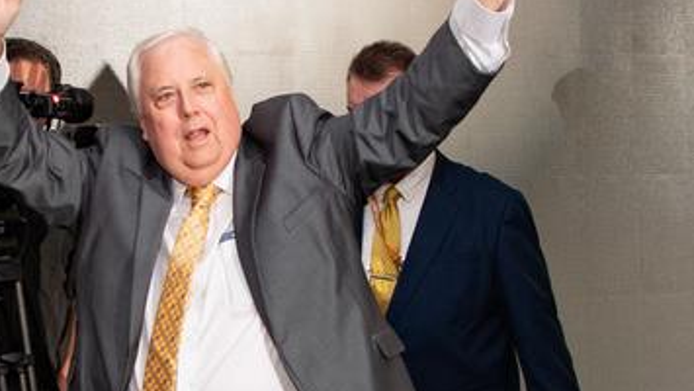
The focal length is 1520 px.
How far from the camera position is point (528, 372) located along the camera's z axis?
9.57ft

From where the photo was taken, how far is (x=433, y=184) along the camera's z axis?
301 centimetres

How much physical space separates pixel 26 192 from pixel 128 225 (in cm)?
15

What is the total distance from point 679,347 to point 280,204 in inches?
126

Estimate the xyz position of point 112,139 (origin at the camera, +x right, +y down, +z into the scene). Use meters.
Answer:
(-0.36, -0.09, 2.32)

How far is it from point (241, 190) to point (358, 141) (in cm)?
18

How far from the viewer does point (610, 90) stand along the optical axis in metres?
5.00

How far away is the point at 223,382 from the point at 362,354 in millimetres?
195

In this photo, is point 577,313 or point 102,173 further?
point 577,313

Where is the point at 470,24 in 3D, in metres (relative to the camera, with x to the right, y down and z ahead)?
(0.16, -0.23, 2.03)

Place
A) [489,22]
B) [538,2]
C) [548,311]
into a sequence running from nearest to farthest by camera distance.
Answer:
[489,22], [548,311], [538,2]

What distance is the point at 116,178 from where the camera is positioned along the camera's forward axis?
2.24 m

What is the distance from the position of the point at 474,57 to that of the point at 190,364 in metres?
0.57

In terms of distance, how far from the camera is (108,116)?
456cm

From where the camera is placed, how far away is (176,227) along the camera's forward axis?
7.23 ft

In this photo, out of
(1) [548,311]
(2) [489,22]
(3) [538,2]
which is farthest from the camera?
(3) [538,2]

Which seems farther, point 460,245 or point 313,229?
point 460,245

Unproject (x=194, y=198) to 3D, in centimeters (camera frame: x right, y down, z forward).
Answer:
(-22, 0, 219)

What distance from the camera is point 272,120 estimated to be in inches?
87.3

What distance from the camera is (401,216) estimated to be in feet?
9.87

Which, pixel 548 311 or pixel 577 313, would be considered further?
pixel 577 313

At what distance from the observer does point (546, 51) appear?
493 cm

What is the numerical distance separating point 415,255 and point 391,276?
65 millimetres
